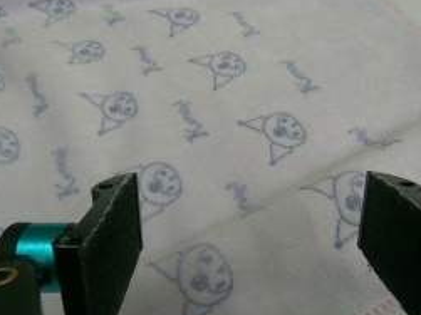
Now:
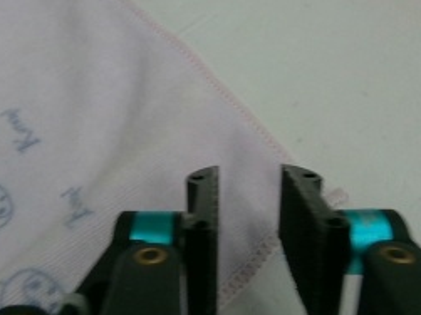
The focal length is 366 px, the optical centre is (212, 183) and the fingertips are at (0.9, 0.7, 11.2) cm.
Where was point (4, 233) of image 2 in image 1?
[301, 151]
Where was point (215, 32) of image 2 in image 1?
out of view
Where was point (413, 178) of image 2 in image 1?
out of view
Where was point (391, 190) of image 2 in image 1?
out of view
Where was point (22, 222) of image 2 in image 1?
[316, 145]
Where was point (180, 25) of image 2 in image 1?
out of view
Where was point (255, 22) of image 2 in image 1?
out of view
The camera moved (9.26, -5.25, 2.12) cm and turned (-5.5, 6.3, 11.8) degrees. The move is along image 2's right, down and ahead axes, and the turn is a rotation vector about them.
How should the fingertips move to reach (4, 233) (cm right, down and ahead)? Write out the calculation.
Match in image 1: (301, 151)
Lens distortion: small
Corrected for the turn = (301, 151) rotated by (5.5, -6.3, -11.8) degrees = (249, 103)
Shift in x = 249 − 4 = 245 px
Pixels from centre = 249 − 212 = 37 px
Depth = (focal length × move right − pixels from centre × move ahead) ÷ shift = (366 × 9.26 − 37 × 2.12) ÷ 245 = (3389.16 − 78.44) ÷ 245 = 3310.72 ÷ 245 = 13.5 cm
Right of the camera = (x − centre x) × depth ÷ focal length = (4 − 212) × 13.5 ÷ 366 = -7.7 cm
Down from the camera = (y − centre y) × depth ÷ focal length = (233 − 183) × 13.5 ÷ 366 = 1.8 cm
Offset = (right, down, depth) − fingertips = (-7.7, 1.8, 13.5) − (0.9, 0.7, 11.2) = (-8.6, 1.1, 2.3) cm
Between the fingers? no
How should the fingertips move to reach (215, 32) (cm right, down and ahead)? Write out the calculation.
Match in image 1: out of view, so can't triangulate
Estimated depth ≈ 17.9 cm
Right of the camera = (x − centre x) × depth ÷ focal length = (215 − 212) × 17.9 ÷ 366 = 0.1 cm
Down from the camera = (y − centre y) × depth ÷ focal length = (32 − 183) × 17.9 ÷ 366 = -7.4 cm
Offset = (right, down, depth) − fingertips = (0.1, -7.4, 17.9) − (0.9, 0.7, 11.2) = (-0.8, -8.1, 6.7) cm
Between the fingers? no
